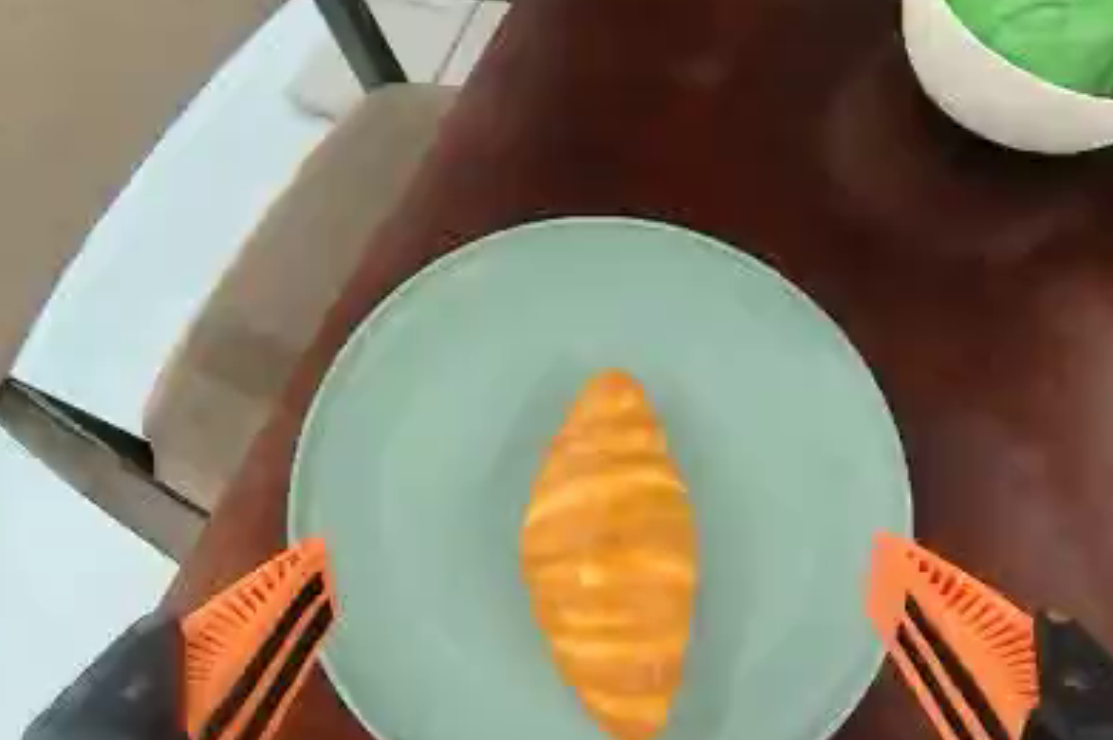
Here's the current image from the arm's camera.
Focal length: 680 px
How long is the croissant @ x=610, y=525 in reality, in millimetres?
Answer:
142 mm
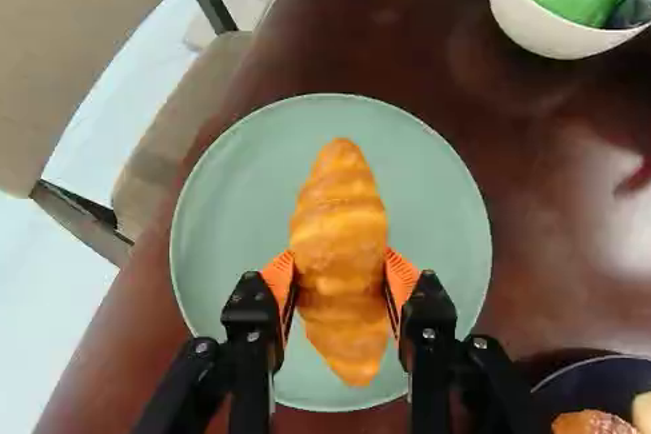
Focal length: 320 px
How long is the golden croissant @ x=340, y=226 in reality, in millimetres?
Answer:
137 mm
